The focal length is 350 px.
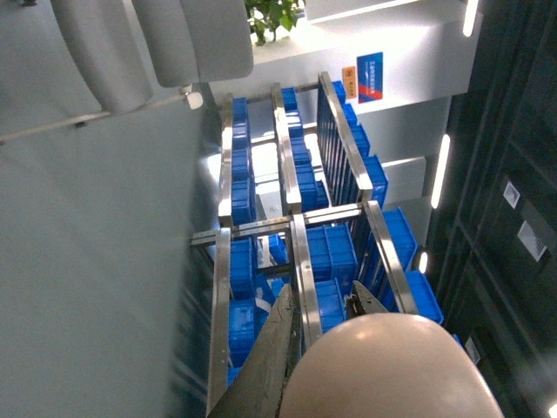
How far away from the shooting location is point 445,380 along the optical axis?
64 mm

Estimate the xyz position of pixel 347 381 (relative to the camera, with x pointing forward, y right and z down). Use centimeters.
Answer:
(6.6, 1.1, 3.1)

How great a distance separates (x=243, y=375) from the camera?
0.07 metres

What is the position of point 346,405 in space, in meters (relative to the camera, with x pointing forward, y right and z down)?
(0.064, 0.011, 0.034)

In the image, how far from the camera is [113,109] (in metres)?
1.09

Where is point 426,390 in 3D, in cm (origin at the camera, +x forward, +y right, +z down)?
(6.3, 2.5, 3.1)

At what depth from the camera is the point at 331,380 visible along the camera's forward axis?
0.07 m

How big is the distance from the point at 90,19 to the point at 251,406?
1.24 meters

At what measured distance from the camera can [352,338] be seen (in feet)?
0.24

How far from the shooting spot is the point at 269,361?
70mm

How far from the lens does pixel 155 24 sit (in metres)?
1.32

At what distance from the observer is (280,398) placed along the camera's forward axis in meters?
0.07

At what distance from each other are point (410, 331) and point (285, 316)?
2.8 centimetres

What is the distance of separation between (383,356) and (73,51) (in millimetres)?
1205

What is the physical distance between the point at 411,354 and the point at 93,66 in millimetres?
1198

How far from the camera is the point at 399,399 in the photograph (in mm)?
62
